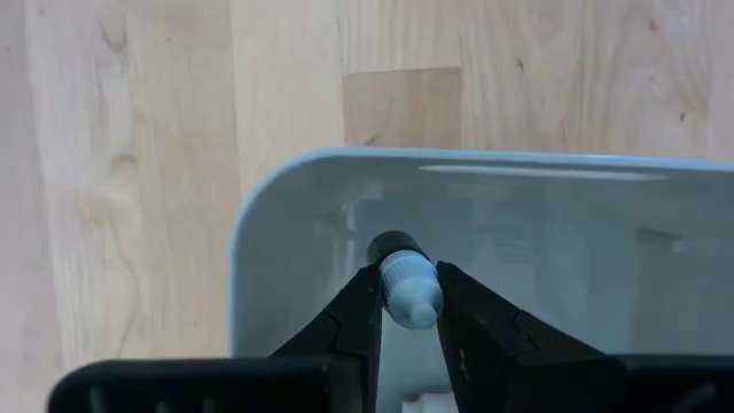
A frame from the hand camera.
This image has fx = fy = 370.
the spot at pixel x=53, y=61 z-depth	6.4 inches
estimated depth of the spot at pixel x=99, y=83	6.3 inches
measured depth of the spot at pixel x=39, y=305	7.0 inches
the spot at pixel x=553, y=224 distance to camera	5.7 inches
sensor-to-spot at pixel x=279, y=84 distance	6.0 inches
